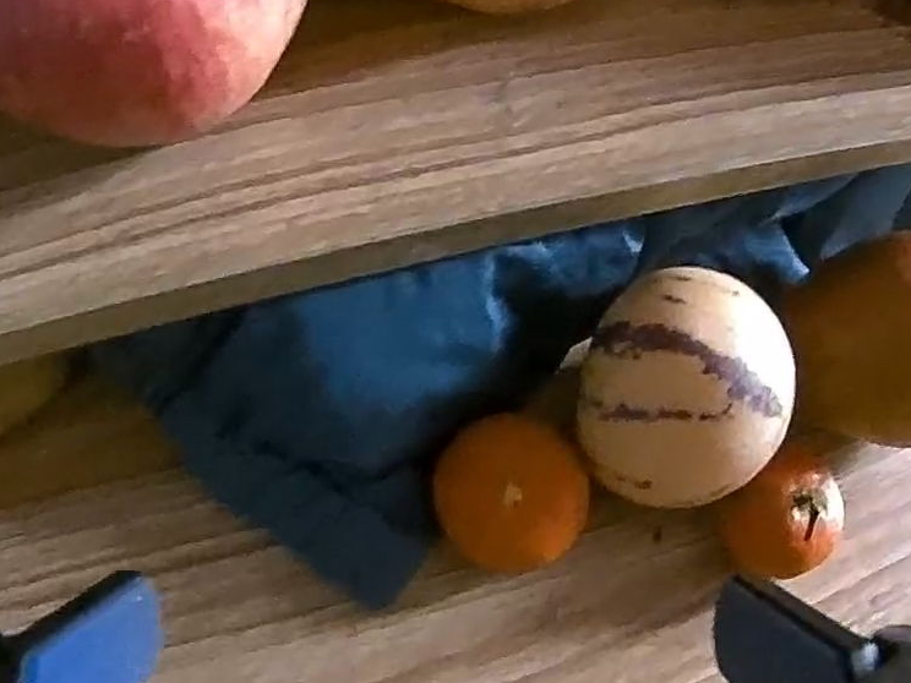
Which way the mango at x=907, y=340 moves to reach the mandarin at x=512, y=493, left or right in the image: left.
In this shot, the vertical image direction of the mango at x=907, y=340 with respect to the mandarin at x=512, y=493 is up.
